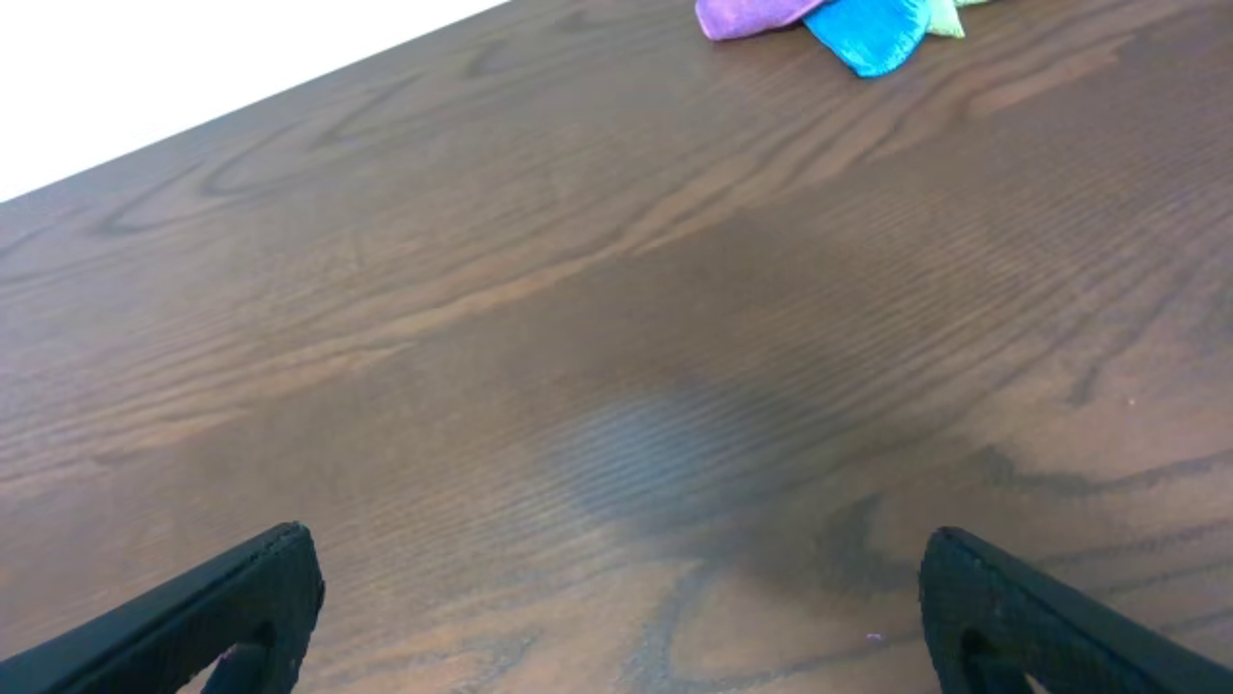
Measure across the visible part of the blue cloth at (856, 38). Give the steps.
Actual size: about 6.7 cm
Edges: (819, 38), (921, 38)
Apparent size = 921 - 819 = 102 px
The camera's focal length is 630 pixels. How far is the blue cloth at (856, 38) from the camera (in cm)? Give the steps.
Depth = focal length * actual size / apparent size = 630 * 6.7 / 102 = 41.4 cm
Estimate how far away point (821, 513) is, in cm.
27.3
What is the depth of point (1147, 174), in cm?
33.6
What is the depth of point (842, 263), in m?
0.345
